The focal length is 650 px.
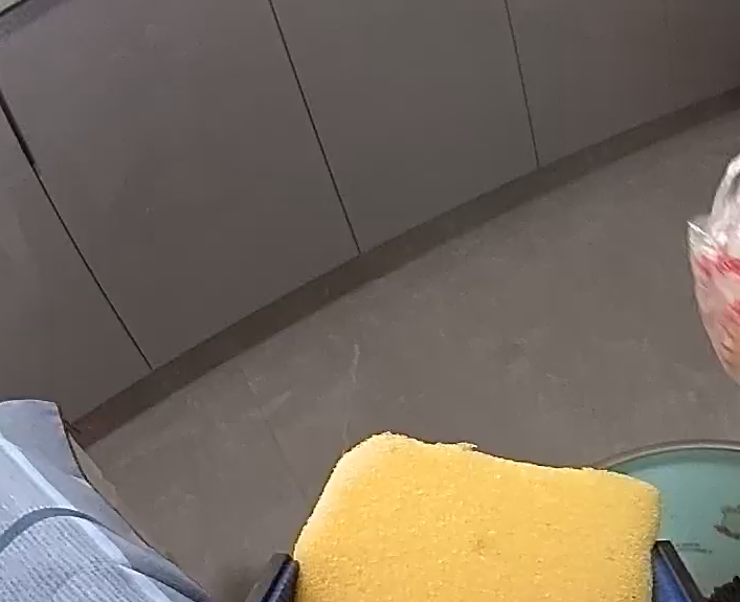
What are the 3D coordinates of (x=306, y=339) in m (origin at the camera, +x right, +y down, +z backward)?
(-0.114, 0.067, -1.153)

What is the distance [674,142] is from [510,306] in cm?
68.2

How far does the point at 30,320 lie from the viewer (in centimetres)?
96.4

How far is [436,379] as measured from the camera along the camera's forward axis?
976 mm

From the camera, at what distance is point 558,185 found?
1.310 meters

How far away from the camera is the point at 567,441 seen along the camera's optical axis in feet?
2.633

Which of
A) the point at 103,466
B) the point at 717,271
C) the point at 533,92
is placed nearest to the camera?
the point at 717,271

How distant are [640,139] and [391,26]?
0.658 metres

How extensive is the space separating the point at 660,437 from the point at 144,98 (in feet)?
2.866

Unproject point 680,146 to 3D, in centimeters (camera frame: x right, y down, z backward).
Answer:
(69.9, -38.0, -134.9)

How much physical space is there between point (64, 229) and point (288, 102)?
1.320ft

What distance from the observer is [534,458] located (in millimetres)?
799

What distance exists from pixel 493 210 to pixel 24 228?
2.831ft

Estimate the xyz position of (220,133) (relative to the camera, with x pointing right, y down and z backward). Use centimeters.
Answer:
(-23.9, -26.6, -98.3)

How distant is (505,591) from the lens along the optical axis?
101 mm

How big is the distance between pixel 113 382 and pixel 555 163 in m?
0.947

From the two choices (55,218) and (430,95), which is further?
(430,95)

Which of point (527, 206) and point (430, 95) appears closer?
point (430, 95)

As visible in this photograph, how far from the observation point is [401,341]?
3.507 feet

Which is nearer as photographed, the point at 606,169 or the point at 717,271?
the point at 717,271

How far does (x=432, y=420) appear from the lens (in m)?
0.912

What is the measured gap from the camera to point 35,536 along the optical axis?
243 millimetres

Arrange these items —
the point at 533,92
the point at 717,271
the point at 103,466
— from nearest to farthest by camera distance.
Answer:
the point at 717,271 → the point at 103,466 → the point at 533,92
